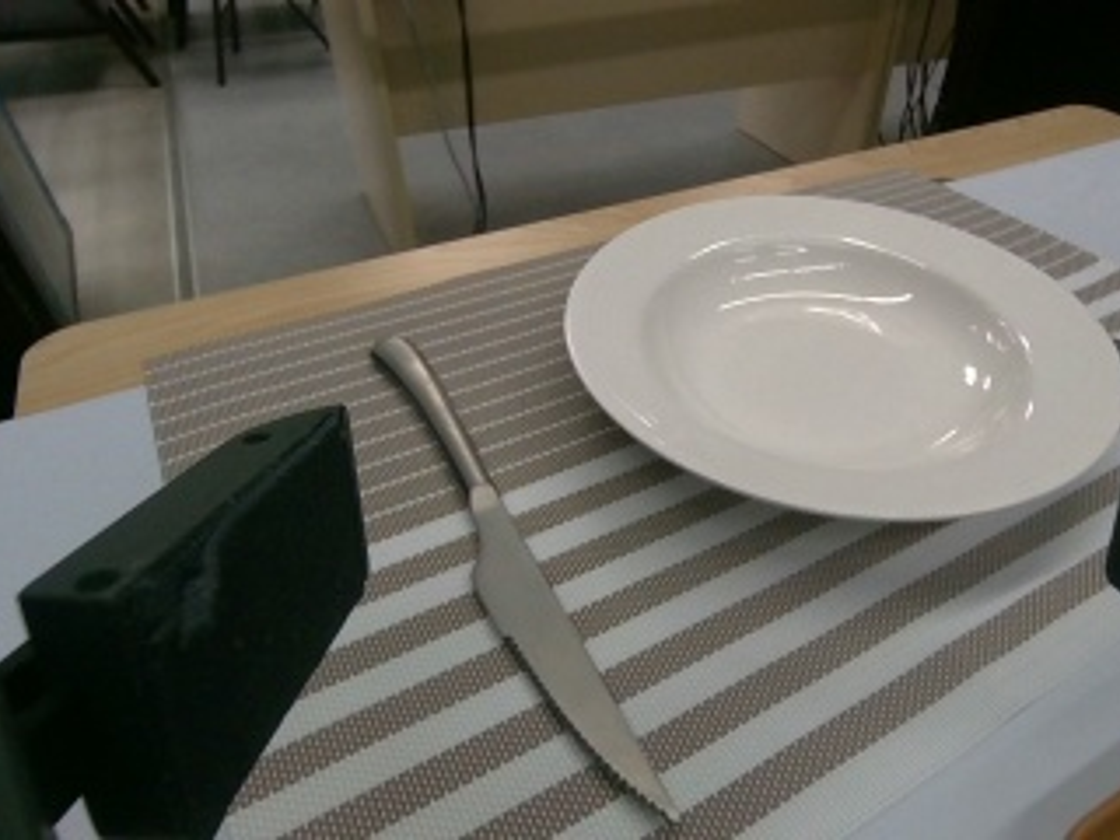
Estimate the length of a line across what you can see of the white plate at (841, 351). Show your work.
Actual size ≈ 20.6 cm
Edge pixels: (571, 290), (1117, 426)
Size in the image = √((1117 - 571)² + (426 - 290)²) = 563 px
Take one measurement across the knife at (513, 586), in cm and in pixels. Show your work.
Actual size ≈ 1.9 cm
Edge pixels: (484, 603), (539, 573)
Size in the image = √((539 - 484)² + (603 - 573)²) = 63 px
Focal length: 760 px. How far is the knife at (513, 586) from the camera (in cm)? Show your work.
Depth = focal length × actual size / size in the image = 760 × 1.9 / 63 = 22.9 cm
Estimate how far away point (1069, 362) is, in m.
0.290
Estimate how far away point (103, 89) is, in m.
2.622
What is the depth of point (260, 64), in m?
2.851
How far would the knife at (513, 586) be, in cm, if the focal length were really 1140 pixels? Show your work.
Depth = focal length × actual size / size in the image = 1140 × 1.9 / 63 = 34.4 cm
